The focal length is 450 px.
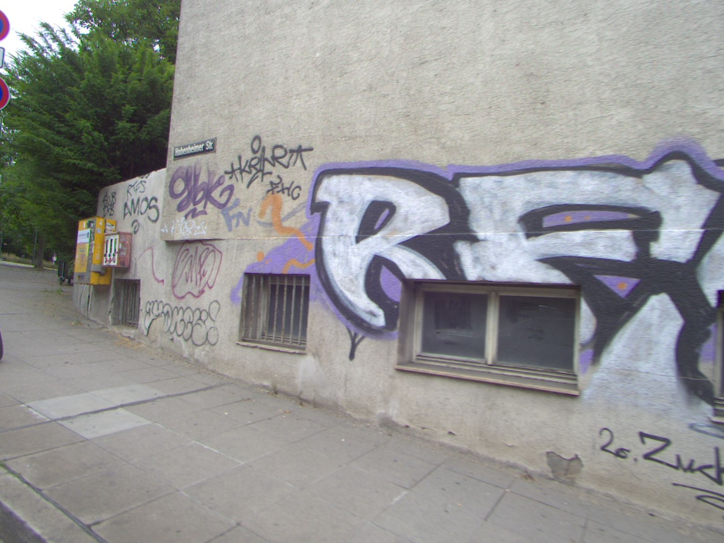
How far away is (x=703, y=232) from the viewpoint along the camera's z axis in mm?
2979

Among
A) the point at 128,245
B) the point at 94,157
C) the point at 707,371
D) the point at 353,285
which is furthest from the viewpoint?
the point at 94,157

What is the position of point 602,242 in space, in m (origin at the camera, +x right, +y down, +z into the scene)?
(1.75, -0.20, 3.26)

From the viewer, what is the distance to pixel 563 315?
3.65 metres

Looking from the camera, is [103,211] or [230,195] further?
[103,211]

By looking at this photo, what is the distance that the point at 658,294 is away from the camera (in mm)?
3035

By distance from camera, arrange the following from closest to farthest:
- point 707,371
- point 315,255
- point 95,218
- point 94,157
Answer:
1. point 707,371
2. point 315,255
3. point 94,157
4. point 95,218

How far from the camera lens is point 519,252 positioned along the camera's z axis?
355 cm

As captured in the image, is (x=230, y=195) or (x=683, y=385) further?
(x=230, y=195)

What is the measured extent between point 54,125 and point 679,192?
8.19 m

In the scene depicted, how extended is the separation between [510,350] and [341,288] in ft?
5.44

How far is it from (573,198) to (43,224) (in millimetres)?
9706

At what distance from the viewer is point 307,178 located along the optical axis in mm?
4773

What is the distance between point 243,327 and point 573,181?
3.63 metres

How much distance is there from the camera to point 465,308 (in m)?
4.04

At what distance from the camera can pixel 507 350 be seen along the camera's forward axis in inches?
149

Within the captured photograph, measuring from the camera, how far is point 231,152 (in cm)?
542

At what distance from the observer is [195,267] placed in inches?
221

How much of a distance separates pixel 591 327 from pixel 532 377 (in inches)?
27.1

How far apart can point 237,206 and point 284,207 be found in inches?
28.4

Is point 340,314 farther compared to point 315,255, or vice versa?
point 315,255

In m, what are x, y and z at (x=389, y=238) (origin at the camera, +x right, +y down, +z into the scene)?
(0.25, -0.29, 4.17)

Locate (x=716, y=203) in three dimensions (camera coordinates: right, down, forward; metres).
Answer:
(2.35, -0.43, 2.96)
